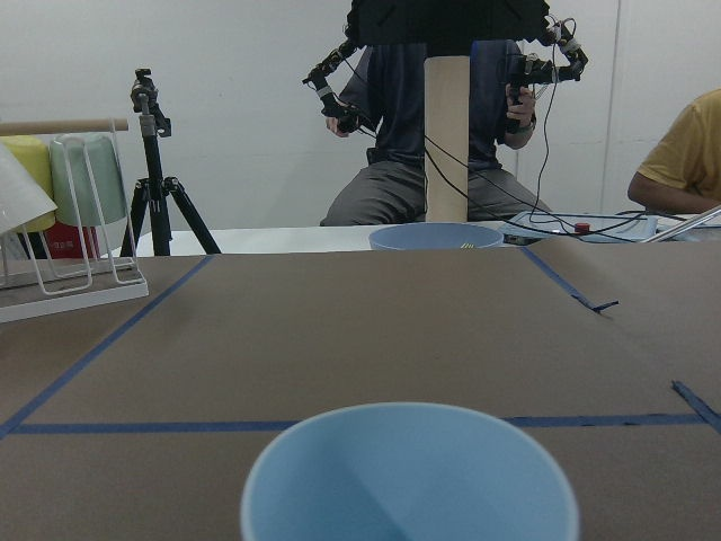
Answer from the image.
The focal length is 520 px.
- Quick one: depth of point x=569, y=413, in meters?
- 0.30 m
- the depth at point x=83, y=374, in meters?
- 0.37 m
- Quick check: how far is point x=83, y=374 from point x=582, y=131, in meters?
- 2.51 m
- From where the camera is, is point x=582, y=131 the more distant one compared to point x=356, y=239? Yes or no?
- Yes
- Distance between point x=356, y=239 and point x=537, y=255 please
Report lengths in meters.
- 0.62 m
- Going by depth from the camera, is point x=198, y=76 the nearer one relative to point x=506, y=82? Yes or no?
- No
